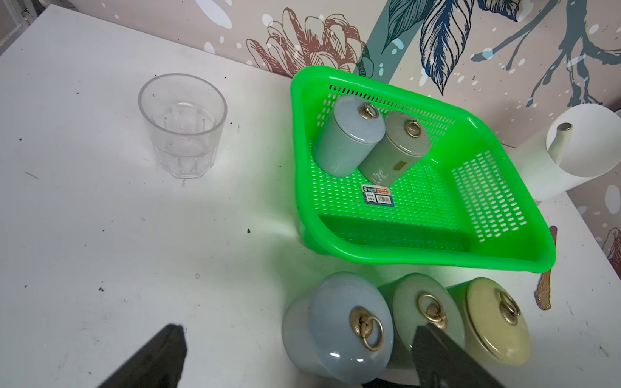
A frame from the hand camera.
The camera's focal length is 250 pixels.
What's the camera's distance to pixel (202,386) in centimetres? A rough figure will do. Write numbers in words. twenty-two centimetres
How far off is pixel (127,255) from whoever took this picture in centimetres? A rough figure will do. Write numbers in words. twenty-five centimetres
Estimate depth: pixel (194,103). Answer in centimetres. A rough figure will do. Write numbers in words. twenty-nine centimetres
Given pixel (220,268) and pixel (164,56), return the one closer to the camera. pixel (220,268)
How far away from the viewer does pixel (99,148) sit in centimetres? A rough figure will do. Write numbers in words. twenty-nine centimetres
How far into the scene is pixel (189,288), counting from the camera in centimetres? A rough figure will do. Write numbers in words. twenty-five centimetres
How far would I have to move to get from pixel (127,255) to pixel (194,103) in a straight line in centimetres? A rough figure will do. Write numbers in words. seventeen centimetres
